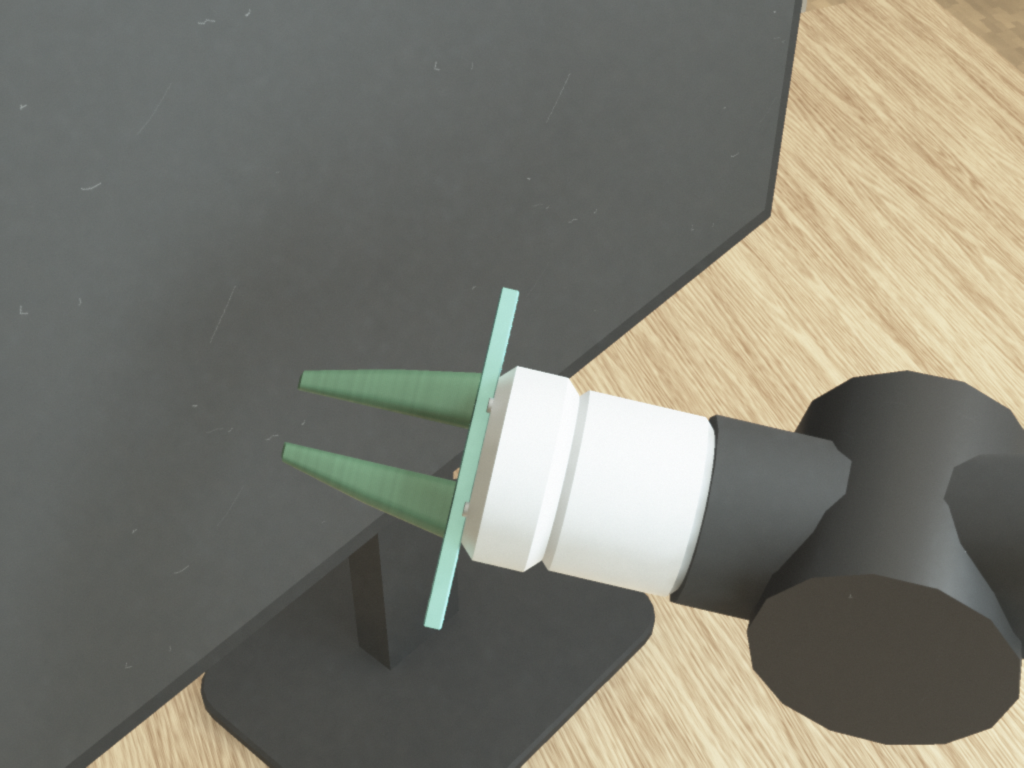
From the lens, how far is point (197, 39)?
1.639 ft

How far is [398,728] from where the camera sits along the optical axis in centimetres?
81.2

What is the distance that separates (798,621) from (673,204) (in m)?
0.378

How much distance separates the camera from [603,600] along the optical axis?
0.873 m

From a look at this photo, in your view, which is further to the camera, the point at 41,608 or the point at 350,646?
the point at 350,646

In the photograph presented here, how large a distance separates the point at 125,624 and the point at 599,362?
0.480 meters

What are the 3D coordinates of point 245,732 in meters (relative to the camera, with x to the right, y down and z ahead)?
(-0.142, 0.185, 0.810)

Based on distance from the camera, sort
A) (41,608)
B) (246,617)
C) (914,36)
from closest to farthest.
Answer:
(41,608), (246,617), (914,36)

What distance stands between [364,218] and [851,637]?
0.261 m

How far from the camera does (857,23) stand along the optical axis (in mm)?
1347

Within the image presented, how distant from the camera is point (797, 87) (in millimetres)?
1273

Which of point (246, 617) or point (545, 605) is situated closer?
point (246, 617)

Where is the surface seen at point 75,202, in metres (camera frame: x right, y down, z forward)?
(-0.141, -0.059, 0.493)

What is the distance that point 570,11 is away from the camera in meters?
0.655

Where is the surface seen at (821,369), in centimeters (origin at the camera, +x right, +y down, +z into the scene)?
(20.8, -1.0, 102.7)

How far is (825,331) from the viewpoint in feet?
3.459

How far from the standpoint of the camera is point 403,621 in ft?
2.700

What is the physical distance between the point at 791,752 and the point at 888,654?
1.180ft

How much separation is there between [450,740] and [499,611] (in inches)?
3.50

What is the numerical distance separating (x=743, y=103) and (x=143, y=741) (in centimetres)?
47.0

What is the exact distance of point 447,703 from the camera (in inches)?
32.41

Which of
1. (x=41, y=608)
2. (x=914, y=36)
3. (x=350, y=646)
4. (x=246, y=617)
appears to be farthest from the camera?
(x=914, y=36)

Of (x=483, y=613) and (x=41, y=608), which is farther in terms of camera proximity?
(x=483, y=613)
